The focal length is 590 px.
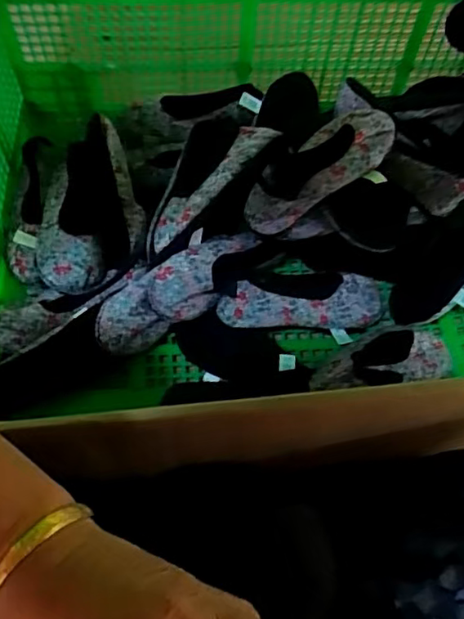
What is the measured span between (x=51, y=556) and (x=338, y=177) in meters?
0.577

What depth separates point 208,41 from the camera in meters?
0.846

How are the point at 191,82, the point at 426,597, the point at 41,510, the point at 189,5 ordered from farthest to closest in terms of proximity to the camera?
the point at 191,82, the point at 189,5, the point at 426,597, the point at 41,510

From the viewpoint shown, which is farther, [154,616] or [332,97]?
[332,97]

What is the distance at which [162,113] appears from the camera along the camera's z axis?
898 millimetres

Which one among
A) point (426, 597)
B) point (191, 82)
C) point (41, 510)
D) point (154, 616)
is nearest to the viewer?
point (154, 616)

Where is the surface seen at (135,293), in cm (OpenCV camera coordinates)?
(-11.8, -1.9, 71.9)

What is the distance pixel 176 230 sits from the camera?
2.414 feet

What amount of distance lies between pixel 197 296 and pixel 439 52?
0.552 meters

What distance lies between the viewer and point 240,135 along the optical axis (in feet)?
2.601

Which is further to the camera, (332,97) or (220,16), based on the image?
(332,97)

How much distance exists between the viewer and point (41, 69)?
868 mm

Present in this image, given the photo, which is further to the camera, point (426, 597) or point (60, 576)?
point (426, 597)

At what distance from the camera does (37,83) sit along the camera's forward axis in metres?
0.893

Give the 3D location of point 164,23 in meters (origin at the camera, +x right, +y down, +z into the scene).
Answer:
(-0.094, -0.398, 0.813)

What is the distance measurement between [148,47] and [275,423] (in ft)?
1.980

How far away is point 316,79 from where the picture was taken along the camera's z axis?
916 millimetres

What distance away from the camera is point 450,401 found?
52.8cm

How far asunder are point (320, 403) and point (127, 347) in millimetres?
306

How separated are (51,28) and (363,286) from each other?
56.2 centimetres

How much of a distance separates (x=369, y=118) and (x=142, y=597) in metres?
0.645

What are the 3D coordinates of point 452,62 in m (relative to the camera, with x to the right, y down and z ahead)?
(0.345, -0.387, 0.919)

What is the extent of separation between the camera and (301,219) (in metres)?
0.751
